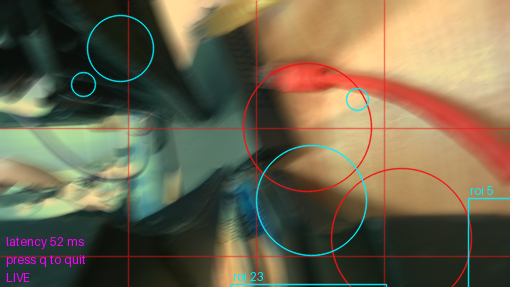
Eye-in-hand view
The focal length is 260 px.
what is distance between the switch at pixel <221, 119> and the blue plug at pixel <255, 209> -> 56 millimetres
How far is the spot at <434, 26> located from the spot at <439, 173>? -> 45 millimetres
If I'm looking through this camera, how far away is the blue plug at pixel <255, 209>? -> 140 millimetres
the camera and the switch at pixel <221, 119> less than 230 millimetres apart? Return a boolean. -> True
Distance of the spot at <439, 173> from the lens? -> 80 millimetres
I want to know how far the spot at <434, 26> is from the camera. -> 77 millimetres
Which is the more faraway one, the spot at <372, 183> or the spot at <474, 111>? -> The spot at <372, 183>
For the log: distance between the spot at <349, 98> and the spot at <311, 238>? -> 74 millimetres
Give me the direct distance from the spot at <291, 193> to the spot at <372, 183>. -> 32 millimetres
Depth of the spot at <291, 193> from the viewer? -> 100 millimetres
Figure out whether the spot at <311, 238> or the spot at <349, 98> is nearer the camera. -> The spot at <311, 238>
